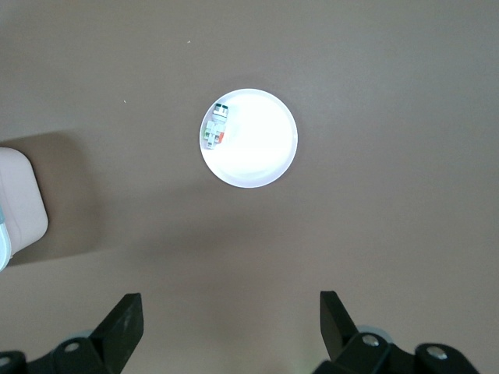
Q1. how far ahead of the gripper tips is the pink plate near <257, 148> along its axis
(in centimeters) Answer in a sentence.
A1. Looking down the gripper's axis, the fingertips are behind the pink plate near <257, 148> by 43.3 centimetres.

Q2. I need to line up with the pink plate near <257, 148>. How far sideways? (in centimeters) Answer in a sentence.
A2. The lateral shift required before the jaws line up with the pink plate near <257, 148> is 2.7 centimetres to the right.

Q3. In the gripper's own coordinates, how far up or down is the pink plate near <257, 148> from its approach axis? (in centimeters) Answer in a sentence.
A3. According to the wrist camera, the pink plate near <257, 148> sits relative to the claw's center line at 8.7 centimetres up.

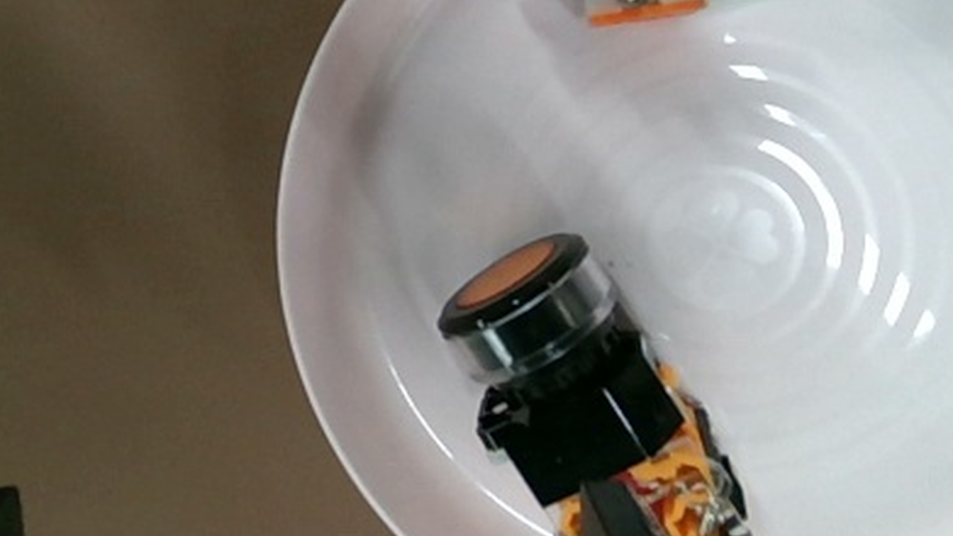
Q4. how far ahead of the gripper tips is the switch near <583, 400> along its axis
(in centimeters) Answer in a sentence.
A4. Looking down the gripper's axis, the fingertips are behind the switch near <583, 400> by 1.9 centimetres.

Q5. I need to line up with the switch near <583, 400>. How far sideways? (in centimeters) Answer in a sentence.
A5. The lateral shift required before the jaws line up with the switch near <583, 400> is 5.3 centimetres to the right.

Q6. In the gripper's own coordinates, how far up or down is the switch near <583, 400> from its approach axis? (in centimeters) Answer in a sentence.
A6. According to the wrist camera, the switch near <583, 400> sits relative to the claw's center line at 1.0 centimetres up.

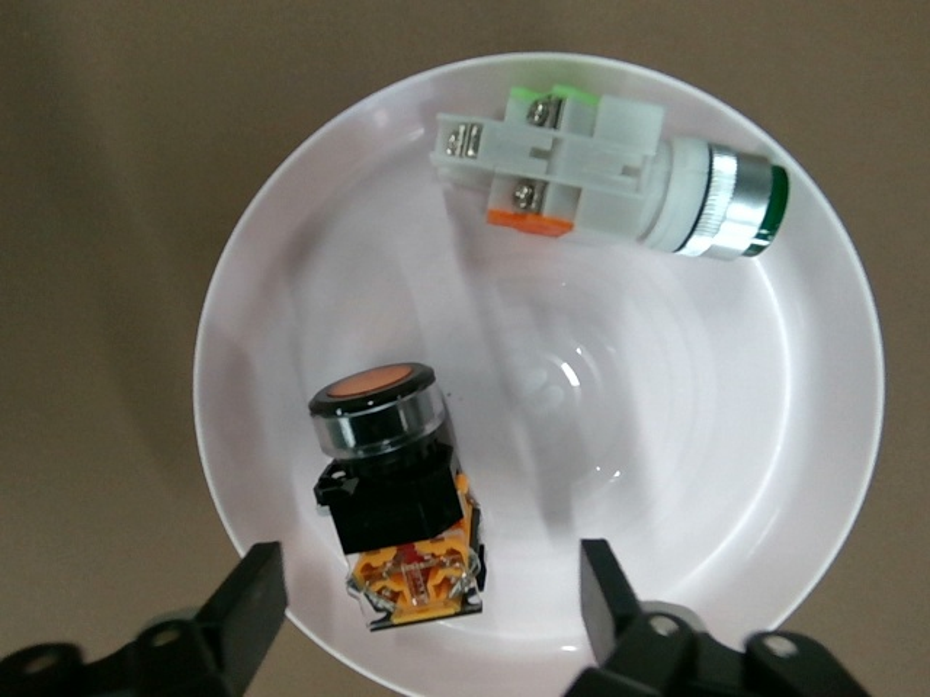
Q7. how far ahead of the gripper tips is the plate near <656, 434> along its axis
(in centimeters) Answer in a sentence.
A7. Looking down the gripper's axis, the fingertips are behind the plate near <656, 434> by 0.7 centimetres.

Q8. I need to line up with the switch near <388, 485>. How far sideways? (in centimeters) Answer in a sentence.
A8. The lateral shift required before the jaws line up with the switch near <388, 485> is 1.0 centimetres to the left.

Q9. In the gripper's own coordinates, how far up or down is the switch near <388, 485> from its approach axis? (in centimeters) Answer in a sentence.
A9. According to the wrist camera, the switch near <388, 485> sits relative to the claw's center line at 2.7 centimetres up.

